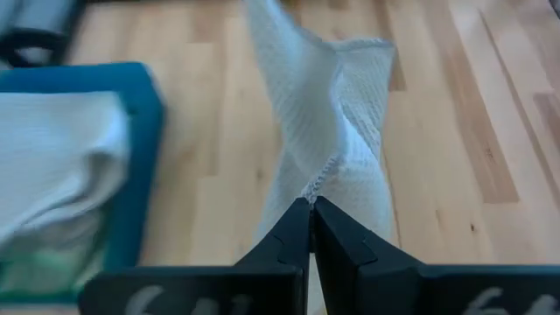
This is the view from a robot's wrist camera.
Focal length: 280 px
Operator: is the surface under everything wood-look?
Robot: Yes, it is
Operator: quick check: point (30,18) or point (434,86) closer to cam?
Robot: Point (434,86).
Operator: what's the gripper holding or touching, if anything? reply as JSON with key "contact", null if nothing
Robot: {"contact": "white cloth"}
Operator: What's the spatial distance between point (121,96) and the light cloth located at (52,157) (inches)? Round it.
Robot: 4 inches.
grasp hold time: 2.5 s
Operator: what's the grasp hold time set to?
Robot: 2.5 s
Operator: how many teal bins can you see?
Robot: One
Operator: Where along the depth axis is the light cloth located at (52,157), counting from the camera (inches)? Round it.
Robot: 11 inches.
